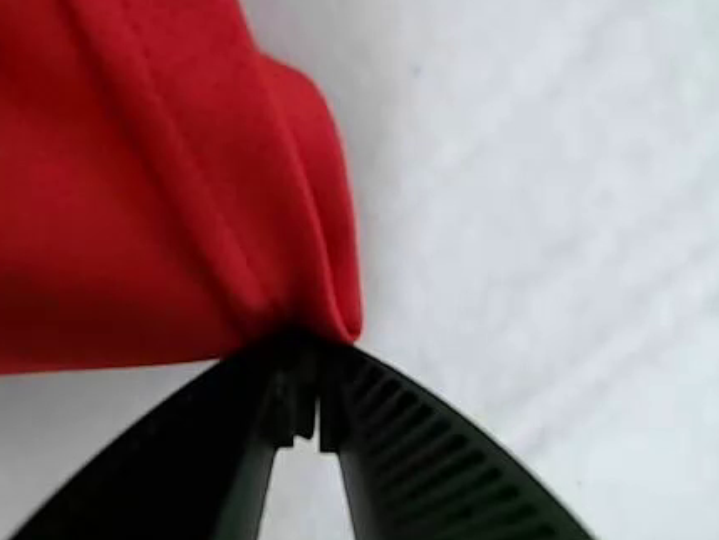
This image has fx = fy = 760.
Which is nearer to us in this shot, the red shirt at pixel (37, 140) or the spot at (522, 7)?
the red shirt at pixel (37, 140)
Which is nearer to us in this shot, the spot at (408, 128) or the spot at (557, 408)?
the spot at (408, 128)
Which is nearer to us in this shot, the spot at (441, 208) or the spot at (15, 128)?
the spot at (15, 128)
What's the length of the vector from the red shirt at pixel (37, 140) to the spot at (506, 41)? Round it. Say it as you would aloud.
nine centimetres
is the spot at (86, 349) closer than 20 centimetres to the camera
yes
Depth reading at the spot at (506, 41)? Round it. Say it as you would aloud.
fifteen centimetres
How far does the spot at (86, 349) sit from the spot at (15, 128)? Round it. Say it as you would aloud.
four centimetres
